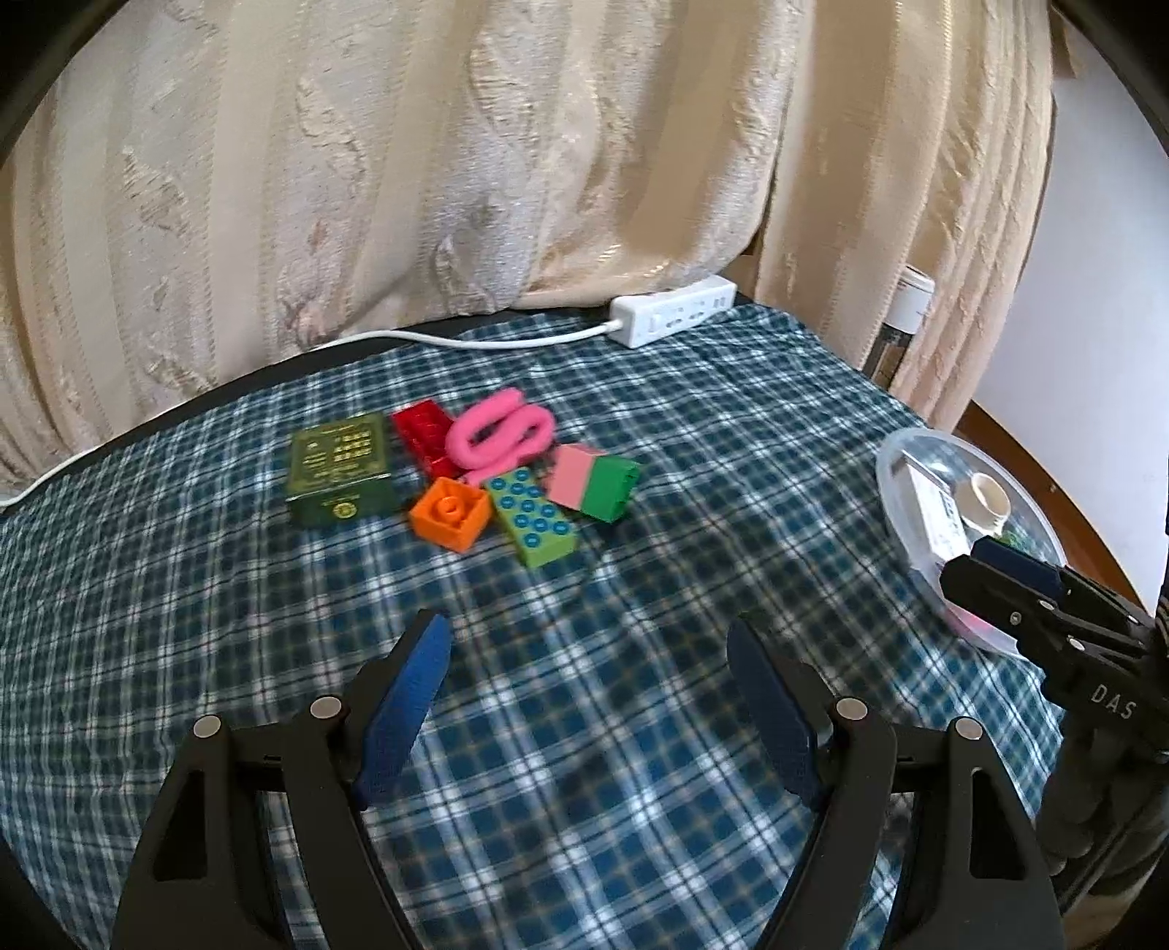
Provide the 3D position vector of the white power strip in the camera's frame, axes x right, y forward, z up, in cm.
Answer: (5.8, 39.9, 16.6)
